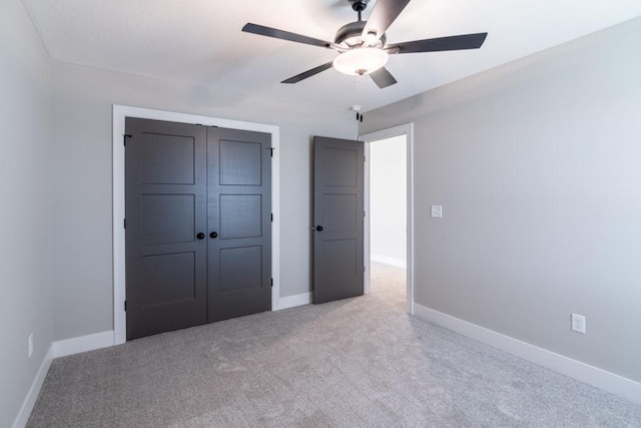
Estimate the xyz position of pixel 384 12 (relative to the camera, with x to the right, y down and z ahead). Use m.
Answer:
(0.30, -0.94, 1.51)

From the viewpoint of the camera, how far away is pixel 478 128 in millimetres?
3021

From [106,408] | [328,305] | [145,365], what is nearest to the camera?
[106,408]

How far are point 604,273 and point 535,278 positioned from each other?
460 millimetres

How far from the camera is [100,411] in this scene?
78.5 inches

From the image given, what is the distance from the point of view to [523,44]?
2455 mm

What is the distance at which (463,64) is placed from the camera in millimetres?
2824

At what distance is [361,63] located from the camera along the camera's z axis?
185cm

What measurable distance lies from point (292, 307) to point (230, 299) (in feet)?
2.58

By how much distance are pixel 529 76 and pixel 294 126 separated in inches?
94.7

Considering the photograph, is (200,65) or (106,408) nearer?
(106,408)

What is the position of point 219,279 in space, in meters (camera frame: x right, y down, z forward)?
(-1.08, 0.70, 3.45)

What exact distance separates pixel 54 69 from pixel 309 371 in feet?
10.5

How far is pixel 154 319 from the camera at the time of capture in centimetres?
310

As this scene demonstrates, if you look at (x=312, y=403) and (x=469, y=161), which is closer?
(x=312, y=403)

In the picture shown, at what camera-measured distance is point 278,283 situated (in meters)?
3.86

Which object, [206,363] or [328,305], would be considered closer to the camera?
[206,363]

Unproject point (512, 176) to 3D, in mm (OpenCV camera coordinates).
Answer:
(1646, -318, 2770)

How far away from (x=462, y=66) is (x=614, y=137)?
1.27 meters

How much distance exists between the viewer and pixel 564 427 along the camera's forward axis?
1.85m

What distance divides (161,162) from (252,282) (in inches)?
62.1

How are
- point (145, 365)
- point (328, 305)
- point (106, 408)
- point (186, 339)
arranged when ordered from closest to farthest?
point (106, 408), point (145, 365), point (186, 339), point (328, 305)

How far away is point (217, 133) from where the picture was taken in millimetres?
3379
